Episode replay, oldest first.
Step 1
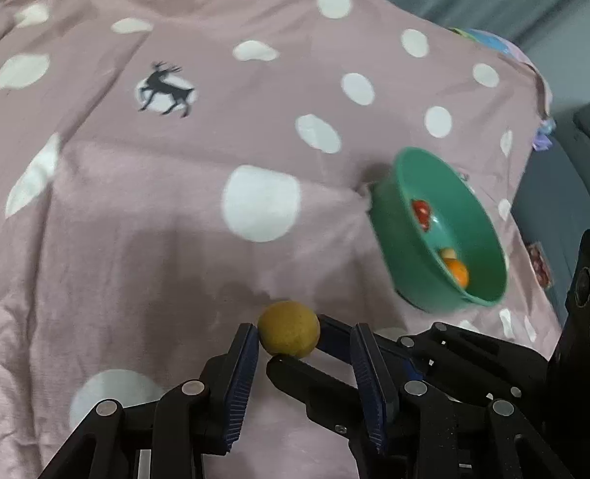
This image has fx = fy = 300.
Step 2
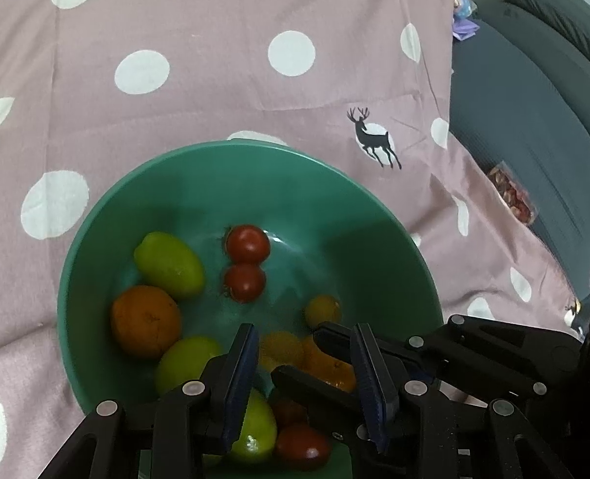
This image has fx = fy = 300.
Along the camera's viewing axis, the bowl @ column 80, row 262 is 11.3 cm out.
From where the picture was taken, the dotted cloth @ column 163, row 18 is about 27.6 cm away.
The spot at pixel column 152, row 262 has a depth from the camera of 16.6 cm.
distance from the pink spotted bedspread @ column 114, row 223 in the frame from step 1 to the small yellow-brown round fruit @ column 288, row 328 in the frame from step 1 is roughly 14.1 cm
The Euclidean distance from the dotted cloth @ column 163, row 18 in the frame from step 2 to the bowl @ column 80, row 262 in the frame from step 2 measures 33.8 cm.
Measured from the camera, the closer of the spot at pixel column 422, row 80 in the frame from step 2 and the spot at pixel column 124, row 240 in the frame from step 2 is the spot at pixel column 124, row 240 in the frame from step 2.
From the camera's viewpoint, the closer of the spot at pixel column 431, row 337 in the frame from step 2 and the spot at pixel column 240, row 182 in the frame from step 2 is the spot at pixel column 431, row 337 in the frame from step 2.
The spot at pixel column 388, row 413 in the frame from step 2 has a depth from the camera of 6.7 cm.
